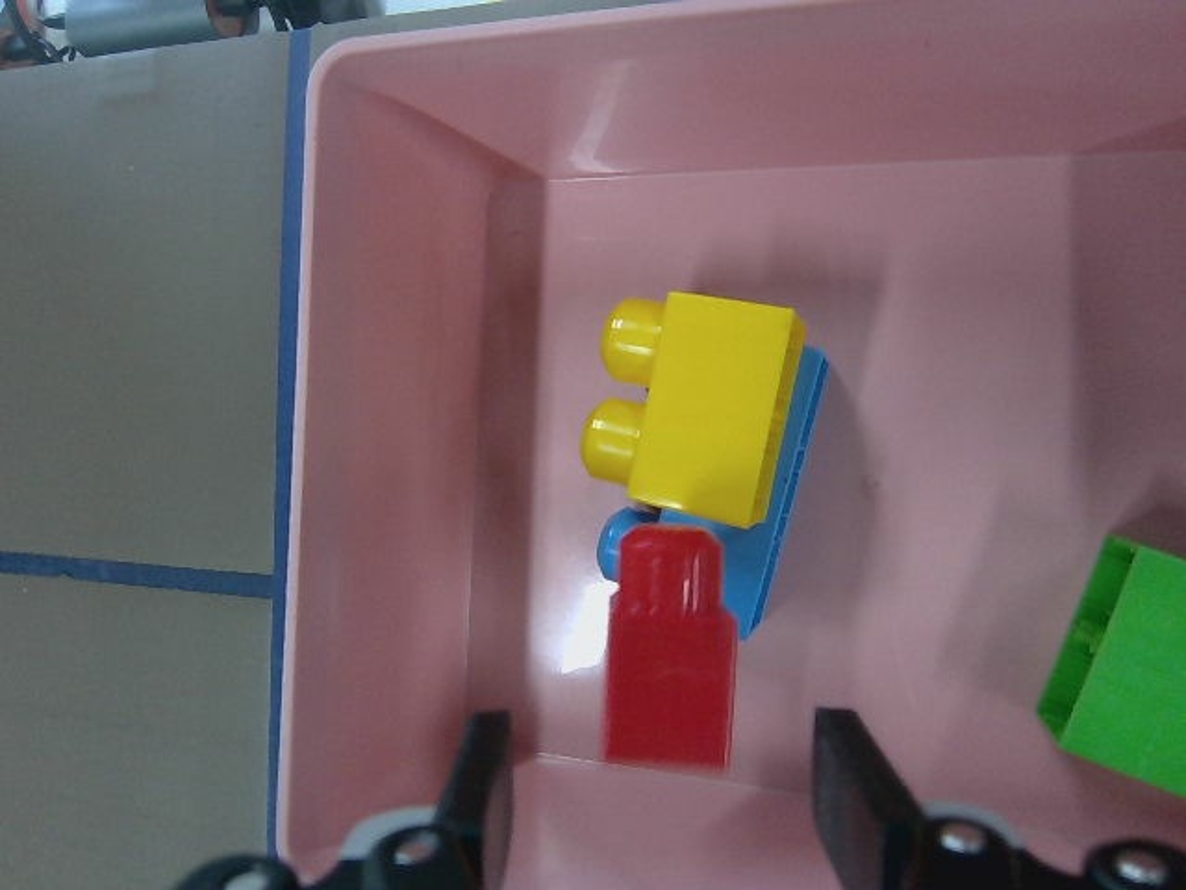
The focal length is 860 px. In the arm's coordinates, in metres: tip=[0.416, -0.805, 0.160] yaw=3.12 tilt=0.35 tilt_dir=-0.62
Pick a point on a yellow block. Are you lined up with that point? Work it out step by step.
Yellow block: at (693, 449)
Where the gripper would land: (708, 697)
Gap right in the image ≈ -0.007 m
Gap up in the image ≈ 0.064 m
Image right, in the arm's axes = (cos(yaw), sin(yaw)) = (cos(3.12), sin(3.12)) = (-1.000, 0.022)
Image up, in the arm's axes = (-sin(yaw), cos(yaw)) = (-0.022, -1.000)
Move = gap right × image right + gap up × image up = -0.007 × (-1.000, 0.022) + 0.064 × (-0.022, -1.000) = (0.006, -0.064) m
New position = tip + move = (0.416, -0.805) + (0.006, -0.064) = (0.422, -0.869) m
Length of the move = √(0.006² + (-0.064)²) = 0.064 m
Lined up (within 0.02 m)? 0.064 ≥ 0.02, so no
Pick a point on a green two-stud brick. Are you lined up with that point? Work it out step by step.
Green two-stud brick: at (1114, 699)
Where the gripper would land: (708, 697)
Gap right in the image ≈ 0.105 m
Gap up in the image ≈ -0.011 m
Image right, in the arm's axes = (cos(yaw), sin(yaw)) = (cos(3.12), sin(3.12)) = (-1.000, 0.022)
Image up, in the arm's axes = (-sin(yaw), cos(yaw)) = (-0.022, -1.000)
Move = gap right × image right + gap up × image up = 0.105 × (-1.000, 0.022) + (-0.011) × (-0.022, -1.000) = (-0.105, 0.013) m
New position = tip + move = (0.416, -0.805) + (-0.105, 0.013) = (0.311, -0.792) m
Length of the move = √((-0.105)² + 0.013²) = 0.106 m
Lined up (within 0.02 m)? 0.106 ≥ 0.02, so no
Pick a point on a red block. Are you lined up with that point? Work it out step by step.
Red block: at (673, 631)
Where the gripper would land: (708, 697)
Gap right in the image ≈ -0.007 m
Gap up in the image ≈ 0.017 m
Image right, in the arm's axes = (cos(yaw), sin(yaw)) = (cos(3.12), sin(3.12)) = (-1.000, 0.022)
Image up, in the arm's axes = (-sin(yaw), cos(yaw)) = (-0.022, -1.000)
Move = gap right × image right + gap up × image up = -0.007 × (-1.000, 0.022) + 0.017 × (-0.022, -1.000) = (0.007, -0.017) m
New position = tip + move = (0.416, -0.805) + (0.007, -0.017) = (0.423, -0.822) m
Length of the move = √(0.007² + (-0.017)²) = 0.018 m
Lined up (within 0.02 m)? 0.018 < 0.02, so yes
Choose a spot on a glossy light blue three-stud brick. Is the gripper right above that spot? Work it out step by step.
Glossy light blue three-stud brick: at (751, 547)
Where the gripper would land: (708, 697)
Gap right in the image ≈ 0.004 m
Gap up in the image ≈ 0.034 m
Image right, in the arm's axes = (cos(yaw), sin(yaw)) = (cos(3.12), sin(3.12)) = (-1.000, 0.022)
Image up, in the arm's axes = (-sin(yaw), cos(yaw)) = (-0.022, -1.000)
Move = gap right × image right + gap up × image up = 0.004 × (-1.000, 0.022) + 0.034 × (-0.022, -1.000) = (-0.005, -0.034) m
New position = tip + move = (0.416, -0.805) + (-0.005, -0.034) = (0.411, -0.839) m
Length of the move = √((-0.005)² + (-0.034)²) = 0.034 m
Lined up (within 0.02 m)? 0.034 ≥ 0.02, so no
